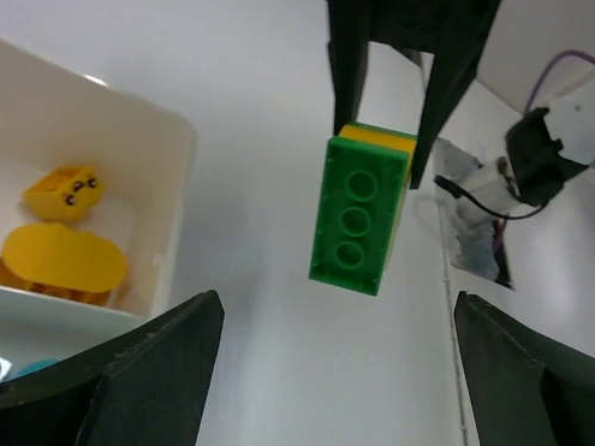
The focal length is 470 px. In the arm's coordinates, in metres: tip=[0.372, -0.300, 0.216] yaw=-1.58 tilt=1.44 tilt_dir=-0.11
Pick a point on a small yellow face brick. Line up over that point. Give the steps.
Small yellow face brick: pixel (69, 191)
Where the gripper would land: (153, 415)
Offset right in the image ~ -0.084 m
Offset up in the image ~ 0.115 m
Image right, in the arm's axes = (cos(yaw), sin(yaw)) = (cos(-1.58), sin(-1.58)) = (-0.009, -1.000)
Image up, in the arm's axes = (-sin(yaw), cos(yaw)) = (1.000, -0.009)
Move = offset right * image right + offset up * image up = -0.084 * (-0.009, -1.000) + 0.115 * (1.000, -0.009) = (0.116, 0.083) m
Target = tip + move = (0.372, -0.300) + (0.116, 0.083) = (0.488, -0.217) m
Distance to move = sqrt(0.116**2 + 0.083**2) = 0.143 m
Lined up before moving (within 0.02 m)? 0.143 >= 0.02, so no
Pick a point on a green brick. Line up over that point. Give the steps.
Green brick: pixel (366, 174)
Where the gripper would land: (153, 415)
Offset right in the image ~ 0.012 m
Offset up in the image ~ 0.058 m
Image right, in the arm's axes = (cos(yaw), sin(yaw)) = (cos(-1.58), sin(-1.58)) = (-0.009, -1.000)
Image up, in the arm's axes = (-sin(yaw), cos(yaw)) = (1.000, -0.009)
Move = offset right * image right + offset up * image up = 0.012 * (-0.009, -1.000) + 0.058 * (1.000, -0.009) = (0.058, -0.013) m
Target = tip + move = (0.372, -0.300) + (0.058, -0.013) = (0.430, -0.313) m
Distance to move = sqrt(0.058**2 + (-0.013)**2) = 0.059 m
Lined up before moving (within 0.02 m)? 0.059 >= 0.02, so no
